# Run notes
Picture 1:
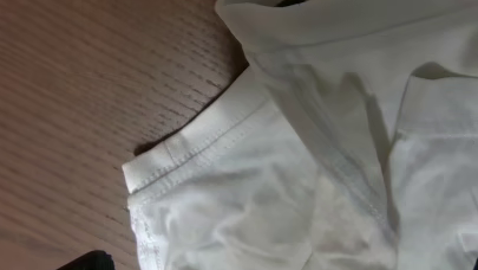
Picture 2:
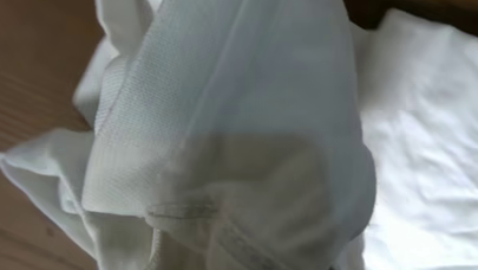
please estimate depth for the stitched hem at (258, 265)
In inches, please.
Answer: 3.1 inches
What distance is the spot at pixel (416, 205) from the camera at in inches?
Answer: 9.7 inches
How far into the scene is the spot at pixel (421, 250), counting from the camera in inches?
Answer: 10.0 inches
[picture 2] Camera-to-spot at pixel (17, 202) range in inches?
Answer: 12.7 inches
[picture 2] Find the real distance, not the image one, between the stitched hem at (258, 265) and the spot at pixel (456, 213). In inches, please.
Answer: 8.7 inches
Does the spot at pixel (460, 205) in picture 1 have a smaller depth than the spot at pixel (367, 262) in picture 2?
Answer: yes
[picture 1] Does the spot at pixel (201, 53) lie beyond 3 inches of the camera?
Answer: yes
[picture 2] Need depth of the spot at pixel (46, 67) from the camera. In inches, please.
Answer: 11.5 inches
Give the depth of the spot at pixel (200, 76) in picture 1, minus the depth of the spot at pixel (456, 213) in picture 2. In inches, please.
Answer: -3.4 inches
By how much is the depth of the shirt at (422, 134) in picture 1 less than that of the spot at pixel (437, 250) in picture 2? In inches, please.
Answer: 4.8 inches
